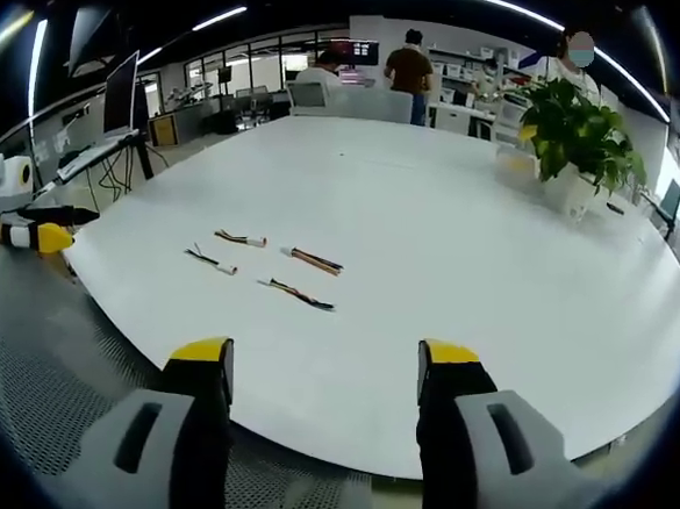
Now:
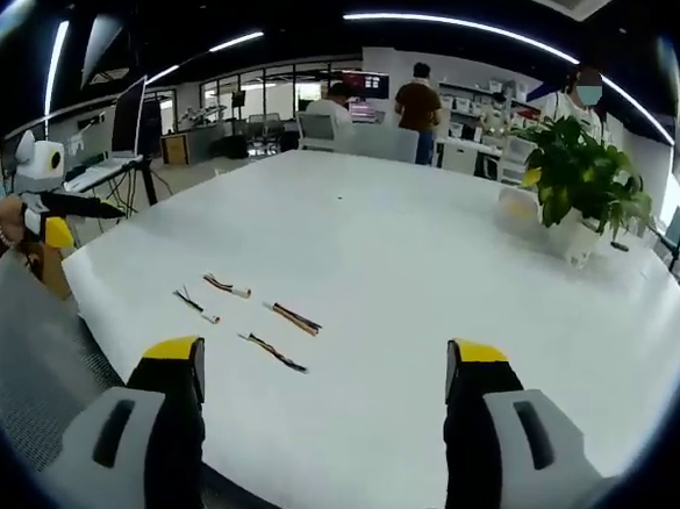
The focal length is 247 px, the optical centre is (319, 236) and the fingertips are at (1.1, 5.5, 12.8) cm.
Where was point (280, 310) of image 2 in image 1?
[299, 254]
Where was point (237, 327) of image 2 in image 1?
[256, 274]
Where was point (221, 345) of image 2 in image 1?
[241, 293]
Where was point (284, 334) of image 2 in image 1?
[305, 276]
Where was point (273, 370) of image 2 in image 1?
[298, 311]
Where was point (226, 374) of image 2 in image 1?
[249, 322]
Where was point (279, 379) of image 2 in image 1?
[306, 320]
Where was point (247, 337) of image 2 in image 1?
[267, 283]
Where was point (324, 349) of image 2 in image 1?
[348, 287]
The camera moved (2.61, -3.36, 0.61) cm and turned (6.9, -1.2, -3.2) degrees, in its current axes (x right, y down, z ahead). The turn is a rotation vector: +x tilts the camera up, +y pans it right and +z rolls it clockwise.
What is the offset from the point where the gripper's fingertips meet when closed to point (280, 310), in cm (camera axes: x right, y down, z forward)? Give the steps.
Same point in image 1: (299, 254)
Lens distortion: too large to triangulate
Depth by eye ≈ 29.6 cm
Right of the camera ≈ -5.0 cm
Down from the camera ≈ 9.4 cm
Offset = (right, down, depth) - fingertips = (-5.0, 9.4, 29.6) - (1.1, 5.5, 12.8) = (-6.1, 3.9, 16.8) cm
Between the fingers? no
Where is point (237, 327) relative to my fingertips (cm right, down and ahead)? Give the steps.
Same point in image 1: (256, 274)
Lens distortion: too large to triangulate
Depth by eye ≈ 26.9 cm
Right of the camera ≈ -9.8 cm
Down from the camera ≈ 10.9 cm
Offset = (right, down, depth) - fingertips = (-9.8, 10.9, 26.9) - (1.1, 5.5, 12.8) = (-10.9, 5.4, 14.1) cm
Between the fingers? no
